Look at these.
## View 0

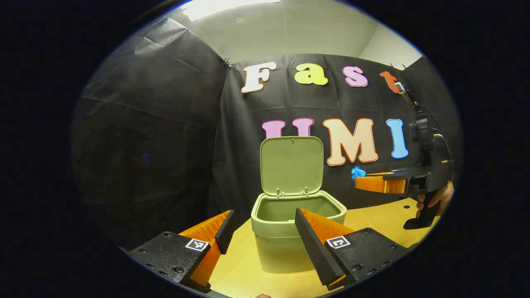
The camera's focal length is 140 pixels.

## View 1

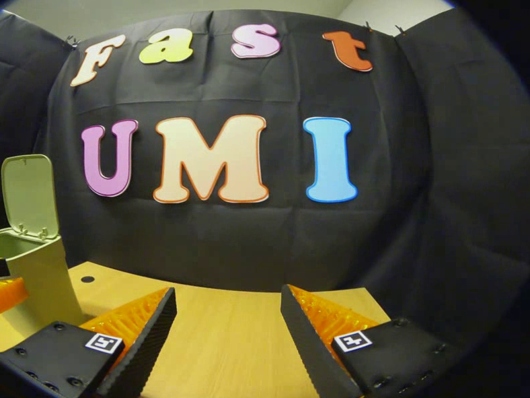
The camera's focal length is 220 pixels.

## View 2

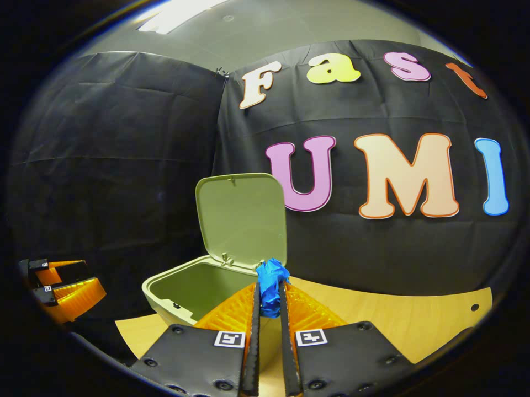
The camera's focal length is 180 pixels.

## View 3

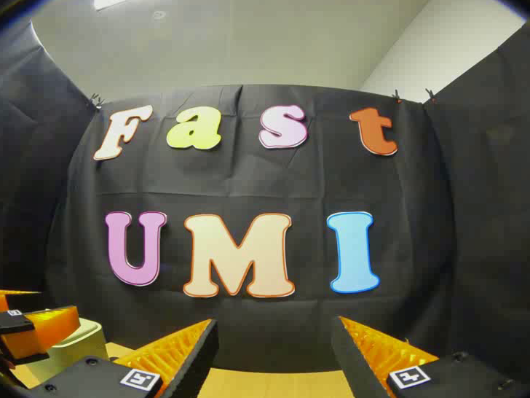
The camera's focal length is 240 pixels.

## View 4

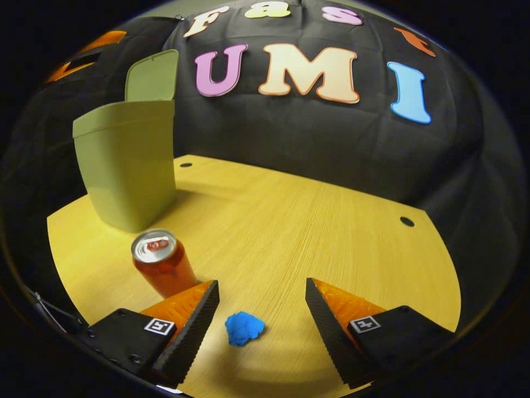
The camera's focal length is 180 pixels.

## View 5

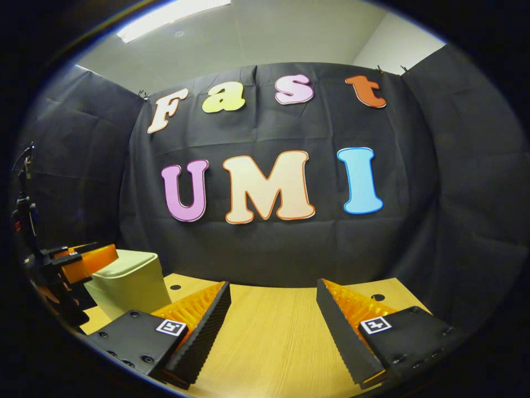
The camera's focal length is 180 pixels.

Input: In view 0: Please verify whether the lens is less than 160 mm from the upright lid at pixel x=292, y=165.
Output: No.
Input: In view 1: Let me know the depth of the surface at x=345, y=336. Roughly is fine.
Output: Approximately 79 mm.
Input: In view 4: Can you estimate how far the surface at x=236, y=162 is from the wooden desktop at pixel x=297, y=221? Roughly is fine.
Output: Approximately 457 mm.
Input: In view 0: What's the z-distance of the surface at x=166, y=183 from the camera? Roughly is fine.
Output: Approximately 444 mm.
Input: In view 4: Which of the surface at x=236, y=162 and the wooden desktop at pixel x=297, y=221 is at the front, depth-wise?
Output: The wooden desktop at pixel x=297, y=221.
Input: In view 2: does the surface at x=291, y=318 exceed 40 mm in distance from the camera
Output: Yes.
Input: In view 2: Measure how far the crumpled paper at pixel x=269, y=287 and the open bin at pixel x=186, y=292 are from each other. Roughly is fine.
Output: Approximately 263 mm.
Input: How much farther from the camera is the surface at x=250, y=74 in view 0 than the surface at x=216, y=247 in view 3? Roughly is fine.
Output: 132 mm.
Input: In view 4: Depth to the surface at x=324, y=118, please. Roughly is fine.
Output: Approximately 520 mm.
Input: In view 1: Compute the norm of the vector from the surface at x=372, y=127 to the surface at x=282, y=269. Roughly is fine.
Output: Approximately 609 mm.
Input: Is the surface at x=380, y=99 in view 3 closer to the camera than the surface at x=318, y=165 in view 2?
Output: No.
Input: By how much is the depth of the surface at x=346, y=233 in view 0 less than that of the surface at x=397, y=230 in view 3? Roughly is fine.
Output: 632 mm.
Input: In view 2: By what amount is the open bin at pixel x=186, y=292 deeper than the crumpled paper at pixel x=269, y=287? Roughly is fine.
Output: Approximately 159 mm.
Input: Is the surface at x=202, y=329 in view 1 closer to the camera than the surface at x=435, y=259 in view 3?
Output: Yes.
